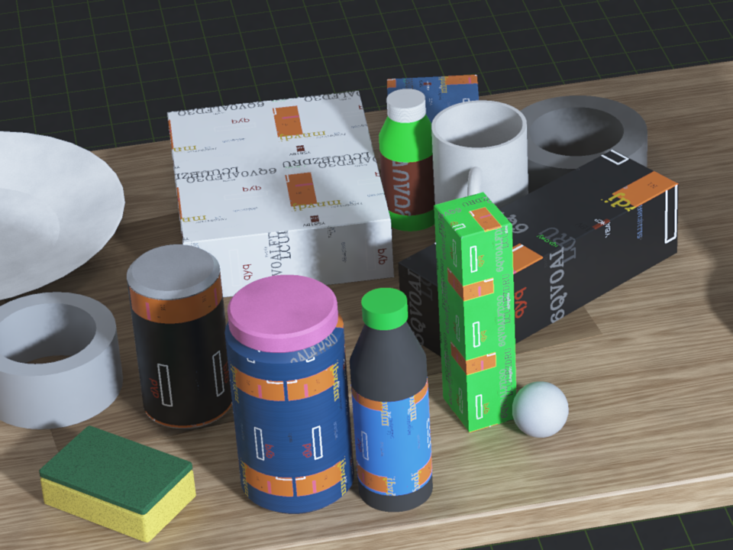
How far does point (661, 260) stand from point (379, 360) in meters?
0.37

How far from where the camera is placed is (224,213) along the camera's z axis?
1978mm

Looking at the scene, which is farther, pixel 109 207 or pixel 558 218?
pixel 109 207

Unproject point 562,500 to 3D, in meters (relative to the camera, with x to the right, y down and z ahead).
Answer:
(0.135, 0.155, 1.758)

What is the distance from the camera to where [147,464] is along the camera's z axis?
1.76 meters

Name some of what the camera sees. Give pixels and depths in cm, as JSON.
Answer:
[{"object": "bottle", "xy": [408, 162], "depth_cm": 200.5}]

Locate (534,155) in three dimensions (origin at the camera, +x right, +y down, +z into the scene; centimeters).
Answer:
(13.3, -9.5, 203.6)

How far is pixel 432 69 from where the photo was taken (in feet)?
13.19

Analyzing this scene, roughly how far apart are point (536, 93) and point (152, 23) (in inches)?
81.14

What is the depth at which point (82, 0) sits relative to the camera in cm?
427.2

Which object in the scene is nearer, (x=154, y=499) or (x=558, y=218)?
(x=154, y=499)

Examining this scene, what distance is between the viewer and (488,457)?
1800 millimetres

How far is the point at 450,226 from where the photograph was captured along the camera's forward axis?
1.74m

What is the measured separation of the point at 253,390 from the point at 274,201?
317 mm

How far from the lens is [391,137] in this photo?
200.2 cm

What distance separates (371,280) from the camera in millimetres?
1988

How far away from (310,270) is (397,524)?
29.5 centimetres

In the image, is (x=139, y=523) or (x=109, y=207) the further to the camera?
(x=109, y=207)
